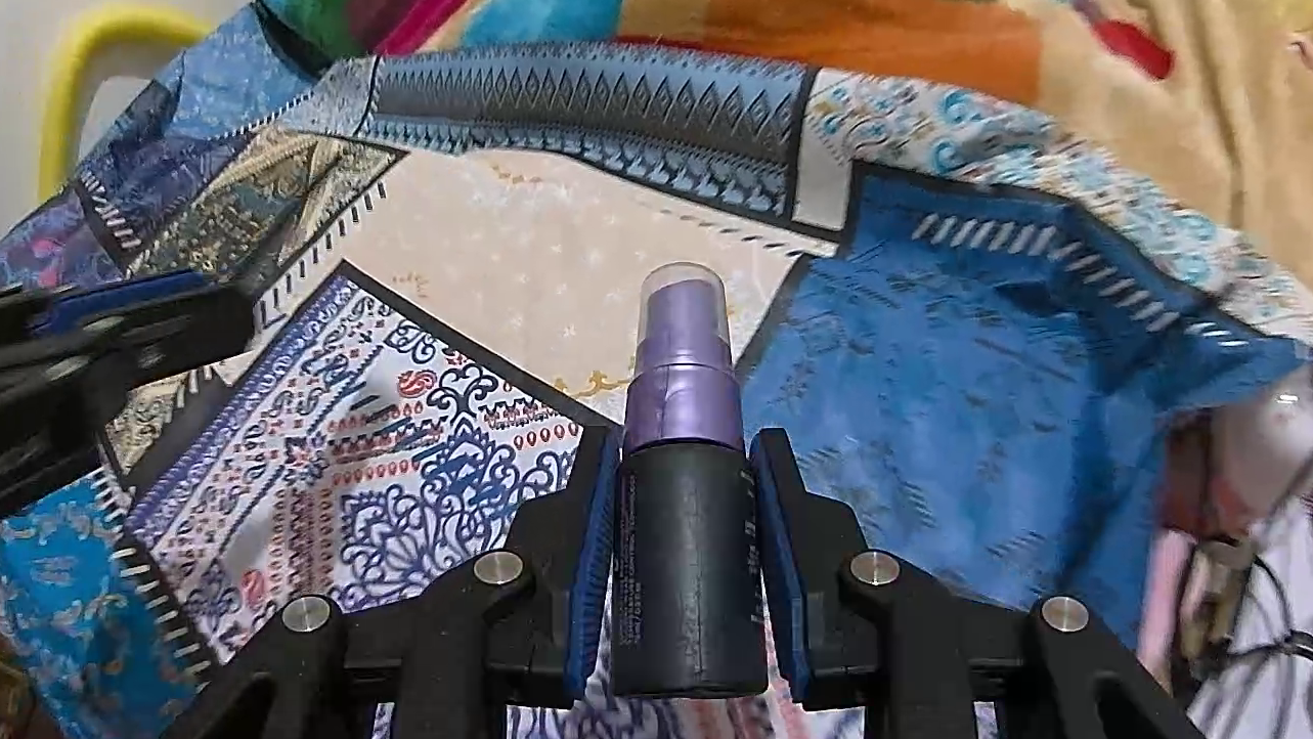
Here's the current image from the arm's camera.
The camera sees the small spray bottle at a depth of 3.7 in.
The real-world width of the small spray bottle is close to 0.9 in.
